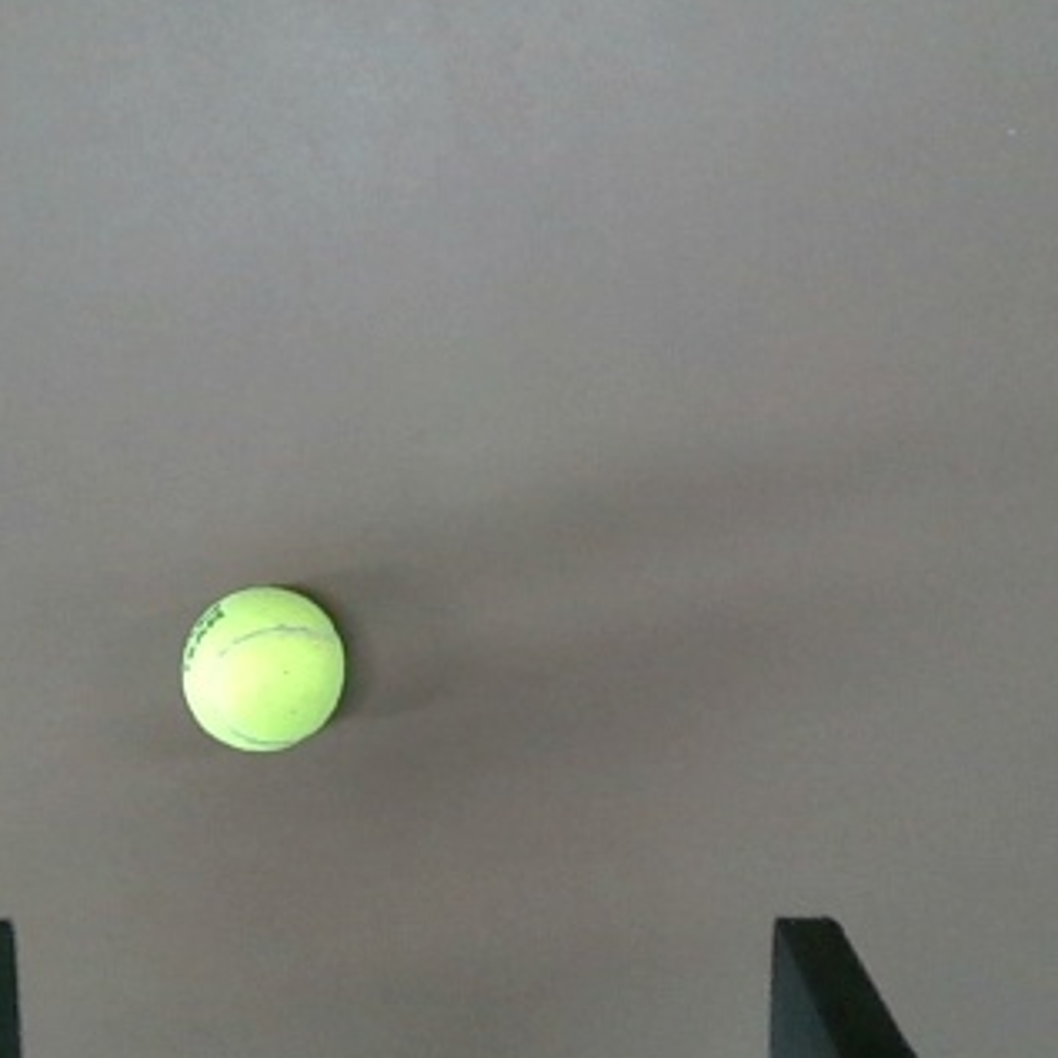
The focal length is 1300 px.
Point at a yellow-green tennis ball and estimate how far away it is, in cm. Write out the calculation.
Pixel: (265, 652)
Edge pixels: (263, 589), (263, 749)
Apparent span = 749 - 589 = 160 px
True span: about 6.3 cm
Depth = focal length * true span / apparent span = 1300 * 6.3 / 160 = 51.2 cm
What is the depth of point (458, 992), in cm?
60.0
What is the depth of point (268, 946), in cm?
59.5
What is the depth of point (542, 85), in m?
0.525
